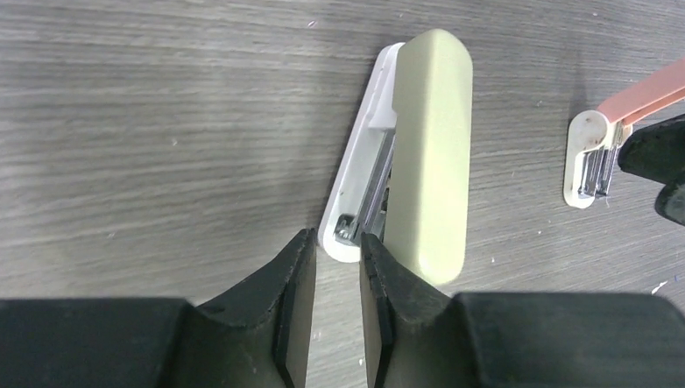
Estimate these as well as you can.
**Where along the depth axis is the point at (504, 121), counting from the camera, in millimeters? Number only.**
226

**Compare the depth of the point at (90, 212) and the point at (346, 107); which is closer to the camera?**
point at (90, 212)

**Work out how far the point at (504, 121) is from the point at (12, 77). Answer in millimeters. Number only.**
230

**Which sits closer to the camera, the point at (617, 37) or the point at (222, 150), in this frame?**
point at (222, 150)

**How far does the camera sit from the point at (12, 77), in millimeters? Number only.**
124

